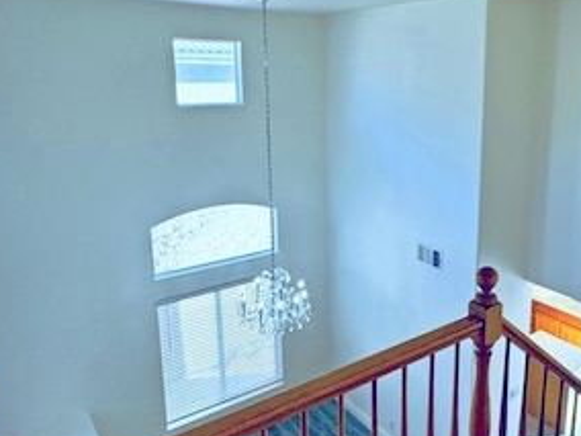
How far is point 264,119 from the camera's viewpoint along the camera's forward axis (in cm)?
629

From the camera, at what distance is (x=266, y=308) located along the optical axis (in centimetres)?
529

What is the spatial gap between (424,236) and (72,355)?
11.6ft

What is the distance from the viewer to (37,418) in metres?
5.86

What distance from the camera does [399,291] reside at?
5795 millimetres

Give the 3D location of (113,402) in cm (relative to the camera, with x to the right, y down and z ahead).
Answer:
(-167, 181, 620)

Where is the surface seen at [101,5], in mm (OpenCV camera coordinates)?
(-1644, -1955, 5255)

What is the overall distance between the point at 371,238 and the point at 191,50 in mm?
2756

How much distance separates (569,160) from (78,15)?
181 inches

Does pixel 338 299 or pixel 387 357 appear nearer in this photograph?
pixel 387 357

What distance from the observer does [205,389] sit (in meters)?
6.77

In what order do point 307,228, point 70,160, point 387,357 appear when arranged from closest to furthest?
point 387,357 < point 70,160 < point 307,228

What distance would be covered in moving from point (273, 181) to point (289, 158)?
33 cm

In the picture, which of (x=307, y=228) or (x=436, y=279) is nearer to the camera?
(x=436, y=279)

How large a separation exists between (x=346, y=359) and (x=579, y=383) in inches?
187

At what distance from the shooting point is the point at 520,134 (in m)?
4.66

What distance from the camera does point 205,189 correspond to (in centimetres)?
613

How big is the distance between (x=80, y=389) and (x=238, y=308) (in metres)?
1.67

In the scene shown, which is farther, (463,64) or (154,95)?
(154,95)

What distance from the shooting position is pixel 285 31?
6.14 metres

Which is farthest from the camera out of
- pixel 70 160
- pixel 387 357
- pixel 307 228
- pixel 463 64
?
pixel 307 228

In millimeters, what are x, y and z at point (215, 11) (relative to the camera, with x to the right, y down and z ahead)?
(-715, -2142, 5712)

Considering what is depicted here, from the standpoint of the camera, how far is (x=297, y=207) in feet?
22.1
